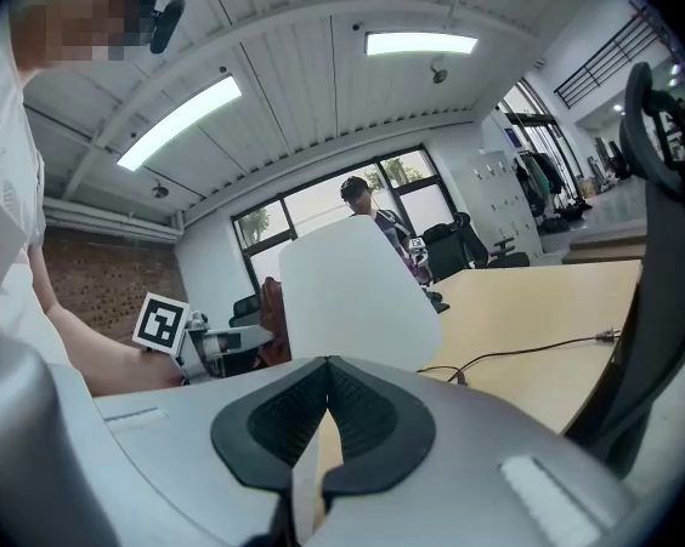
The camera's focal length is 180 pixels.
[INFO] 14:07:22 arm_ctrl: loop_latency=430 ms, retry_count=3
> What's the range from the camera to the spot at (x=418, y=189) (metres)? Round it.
2.7 metres
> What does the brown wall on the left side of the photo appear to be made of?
The brown wall appears to be made of brick.
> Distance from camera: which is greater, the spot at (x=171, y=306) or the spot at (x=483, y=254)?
the spot at (x=483, y=254)
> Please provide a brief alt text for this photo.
Wrist-camera view of a gripper in a workshop
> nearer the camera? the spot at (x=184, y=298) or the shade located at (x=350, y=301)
the shade located at (x=350, y=301)
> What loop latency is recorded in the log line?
The recorded loop latency is 430 ms.
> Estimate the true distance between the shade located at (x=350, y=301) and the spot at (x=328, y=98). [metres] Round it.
2.4 metres
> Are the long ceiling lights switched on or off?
The long ceiling lights are switched on.
